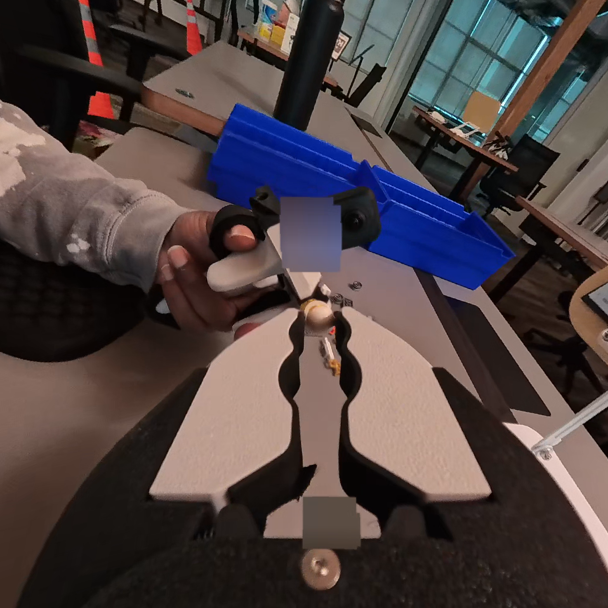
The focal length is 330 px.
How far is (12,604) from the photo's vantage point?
15.8cm

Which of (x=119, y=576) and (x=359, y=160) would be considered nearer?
(x=119, y=576)

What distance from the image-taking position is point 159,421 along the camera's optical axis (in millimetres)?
78

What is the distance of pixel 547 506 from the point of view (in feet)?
0.182

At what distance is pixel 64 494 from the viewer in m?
0.199

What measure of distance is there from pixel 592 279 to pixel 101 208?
1.498ft

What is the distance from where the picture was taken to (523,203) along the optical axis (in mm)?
2039

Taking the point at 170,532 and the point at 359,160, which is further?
the point at 359,160

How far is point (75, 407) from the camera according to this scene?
0.789ft

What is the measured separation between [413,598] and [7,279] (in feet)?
1.157

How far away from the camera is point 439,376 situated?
0.089m

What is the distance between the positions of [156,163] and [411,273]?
489mm

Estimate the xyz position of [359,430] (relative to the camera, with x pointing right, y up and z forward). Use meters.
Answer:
(0.013, -0.030, 0.073)

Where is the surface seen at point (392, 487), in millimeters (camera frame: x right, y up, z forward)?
(18, -37, 62)

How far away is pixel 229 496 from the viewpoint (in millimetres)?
61

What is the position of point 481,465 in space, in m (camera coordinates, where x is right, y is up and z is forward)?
(0.037, -0.034, 0.064)

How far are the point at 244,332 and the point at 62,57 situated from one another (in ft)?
2.667

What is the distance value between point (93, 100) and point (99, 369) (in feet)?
6.885

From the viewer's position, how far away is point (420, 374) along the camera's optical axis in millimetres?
89

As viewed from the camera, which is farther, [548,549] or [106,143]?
[106,143]
